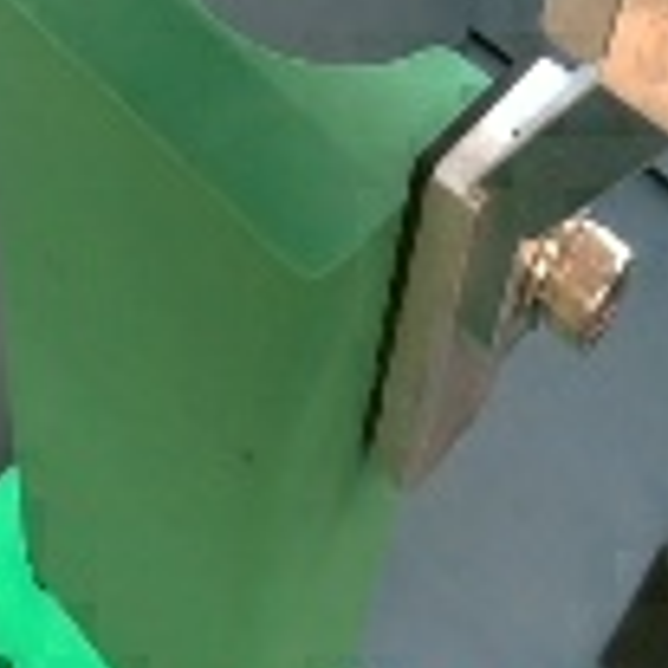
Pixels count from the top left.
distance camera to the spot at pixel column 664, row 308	59.7 cm
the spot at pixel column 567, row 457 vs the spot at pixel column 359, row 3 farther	The spot at pixel column 359, row 3
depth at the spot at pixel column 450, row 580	48.8 cm
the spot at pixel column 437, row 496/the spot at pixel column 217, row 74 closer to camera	The spot at pixel column 217, row 74
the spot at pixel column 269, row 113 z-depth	11.6 cm
